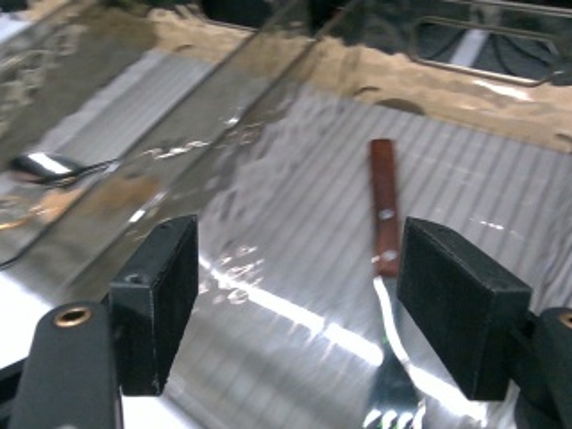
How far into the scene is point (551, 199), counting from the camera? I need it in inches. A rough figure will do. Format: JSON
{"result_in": 9}
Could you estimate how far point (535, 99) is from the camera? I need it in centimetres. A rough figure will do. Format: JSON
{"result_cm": 25}
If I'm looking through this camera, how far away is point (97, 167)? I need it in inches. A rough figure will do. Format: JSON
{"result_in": 11}
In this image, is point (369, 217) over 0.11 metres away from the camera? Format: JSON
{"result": true}
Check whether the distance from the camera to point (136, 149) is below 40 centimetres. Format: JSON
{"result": true}
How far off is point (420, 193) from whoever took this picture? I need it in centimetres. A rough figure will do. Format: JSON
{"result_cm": 24}
